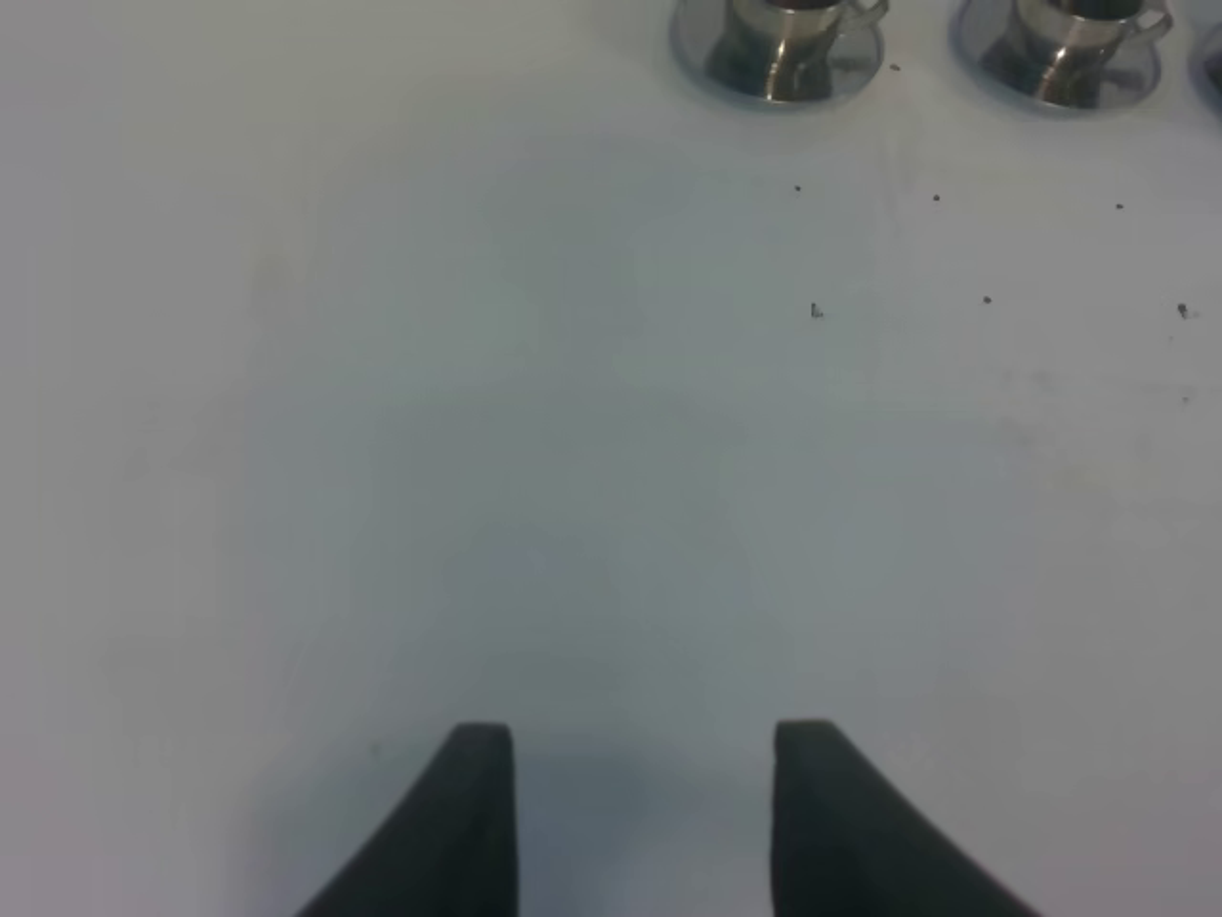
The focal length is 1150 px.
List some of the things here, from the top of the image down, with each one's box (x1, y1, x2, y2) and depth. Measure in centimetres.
1. silver metal saucer: [953, 0, 1161, 111], 50.6 cm
2. silver metal saucer: [670, 0, 884, 107], 49.7 cm

